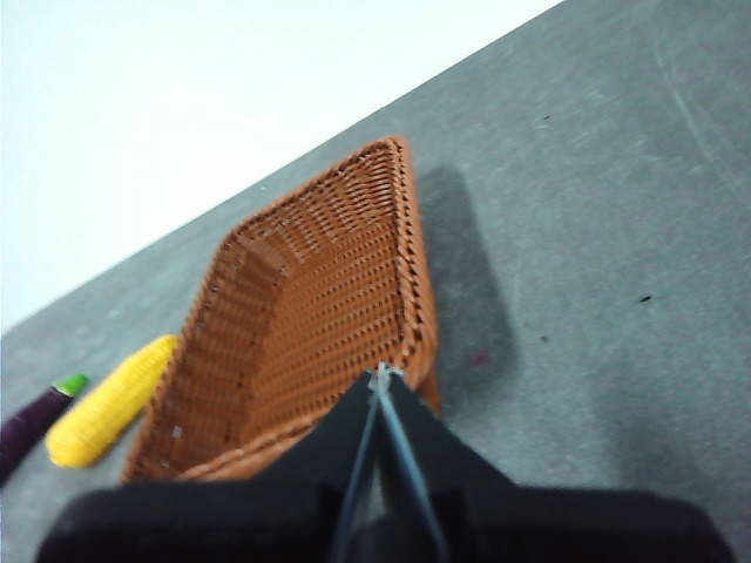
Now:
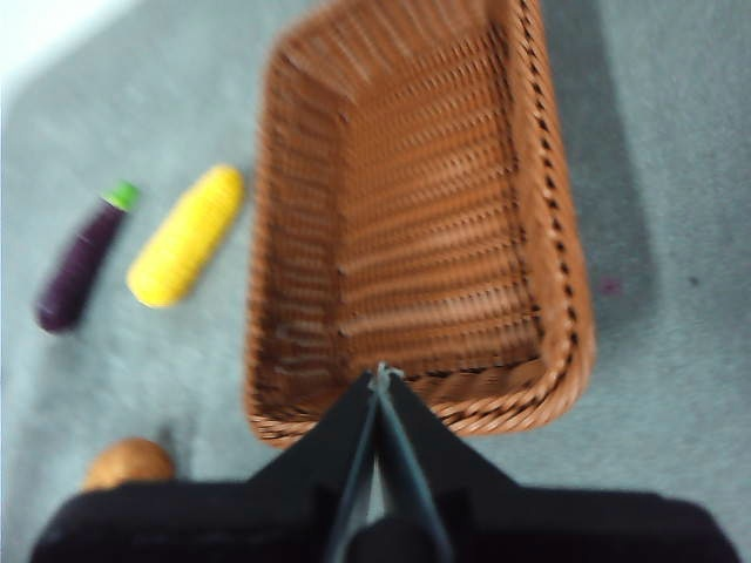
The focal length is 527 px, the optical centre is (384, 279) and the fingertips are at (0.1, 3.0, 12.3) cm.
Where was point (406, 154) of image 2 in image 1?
[323, 298]
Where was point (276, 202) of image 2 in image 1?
[202, 330]
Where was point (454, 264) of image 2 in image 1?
[351, 364]
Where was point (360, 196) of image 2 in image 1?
[281, 334]
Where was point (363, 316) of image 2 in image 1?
[265, 427]
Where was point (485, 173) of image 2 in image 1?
[382, 296]
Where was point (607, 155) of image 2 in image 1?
[474, 274]
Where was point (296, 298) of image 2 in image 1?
[202, 410]
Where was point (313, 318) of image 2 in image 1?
[216, 430]
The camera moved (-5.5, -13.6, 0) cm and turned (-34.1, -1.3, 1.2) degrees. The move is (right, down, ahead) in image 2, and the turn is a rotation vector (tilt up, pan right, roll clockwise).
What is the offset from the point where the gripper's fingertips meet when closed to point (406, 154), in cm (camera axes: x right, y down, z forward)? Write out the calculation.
Match in image 1: (323, 298)
Lens distortion: small
Without the rotation = (323, 298) rotated by (34.1, 1.3, -1.2) degrees = (322, -49)
Shift in y = -49 - 154 = -203 px
Pixels from centre = -49 - 279 = -328 px
Depth = (focal length × move down - pixels from centre × move ahead) / shift = (527 × (-13.6) - (-328) × 0) / (-203) = (-7167.2 - 0) / (-203) = -7167.2 / (-203) = 35.3 cm
Right of the camera = (x - centre x) × depth / focal length = (406 - 384) × 35.3 / 527 = 1.5 cm
Down from the camera = (y - centre y) × depth / focal length = (154 - 279) × 35.3 / 527 = -8.4 cm
From the fingertips = (right, down, depth) - fingertips = (1.5, -8.4, 35.3) - (0.1, 3.0, 12.3) = (1.4, -11.4, 23.0) cm
Would the fingertips close on that exact spot? no
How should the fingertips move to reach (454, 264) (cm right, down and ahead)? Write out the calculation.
Match in image 1: (351, 364)
Lens distortion: small
Without the rotation = (351, 364) rotated by (34.1, 1.3, -1.2) degrees = (359, 35)
Shift in y = 35 - 264 = -229 px
Pixels from centre = 35 - 279 = -244 px
Depth = (focal length × move down - pixels from centre × move ahead) / shift = (527 × (-13.6) - (-244) × 0) / (-229) = (-7167.2 - 0) / (-229) = -7167.2 / (-229) = 31.3 cm
Right of the camera = (x - centre x) × depth / focal length = (454 - 384) × 31.3 / 527 = 4.2 cm
Down from the camera = (y - centre y) × depth / focal length = (264 - 279) × 31.3 / 527 = -0.9 cm
From the fingertips = (right, down, depth) - fingertips = (4.2, -0.9, 31.3) - (0.1, 3.0, 12.3) = (4.1, -3.9, 19.0) cm
Would the fingertips close on that exact spot? no
